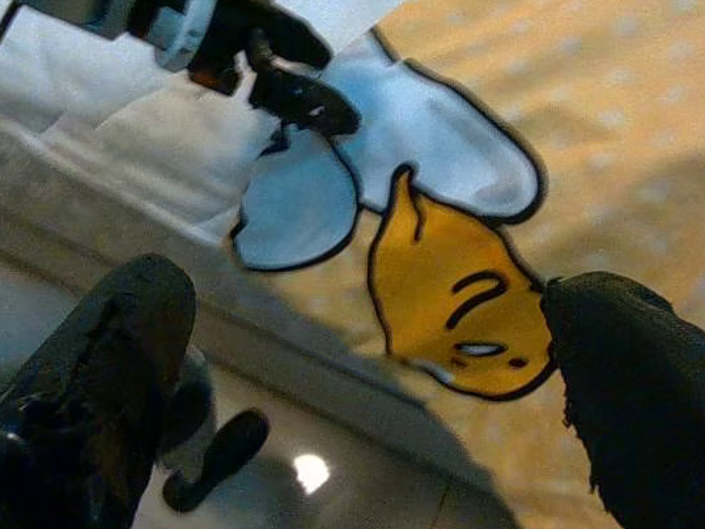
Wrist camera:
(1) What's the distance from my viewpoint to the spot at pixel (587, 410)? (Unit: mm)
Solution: 90 millimetres or so.
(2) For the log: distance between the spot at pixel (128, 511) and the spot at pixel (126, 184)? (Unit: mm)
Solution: Roughly 429 millimetres.
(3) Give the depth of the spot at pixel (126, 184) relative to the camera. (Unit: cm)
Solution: It's 44.9 centimetres away.
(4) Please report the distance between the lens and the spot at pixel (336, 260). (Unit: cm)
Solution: Roughly 34.7 centimetres from the viewpoint.
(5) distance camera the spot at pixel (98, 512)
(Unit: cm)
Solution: Approximately 6.2 centimetres.
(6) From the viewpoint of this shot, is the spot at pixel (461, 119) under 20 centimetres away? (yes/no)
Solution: No.
